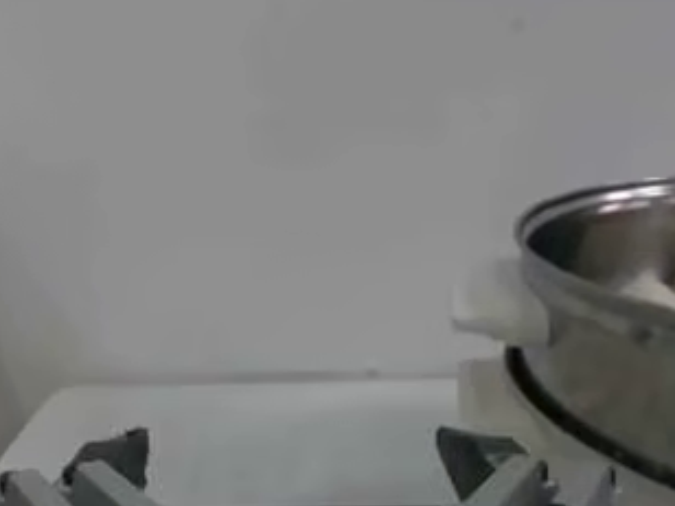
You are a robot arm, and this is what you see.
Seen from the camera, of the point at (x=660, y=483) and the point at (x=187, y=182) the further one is the point at (x=187, y=182).
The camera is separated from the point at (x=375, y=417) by 0.64 meters.
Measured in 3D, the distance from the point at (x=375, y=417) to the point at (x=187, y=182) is 0.28 meters.
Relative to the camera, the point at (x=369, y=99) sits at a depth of 0.65 meters.
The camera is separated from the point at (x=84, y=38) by 0.63 meters.
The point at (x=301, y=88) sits 0.64 meters from the camera.
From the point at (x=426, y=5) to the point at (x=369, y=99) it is 0.09 meters.
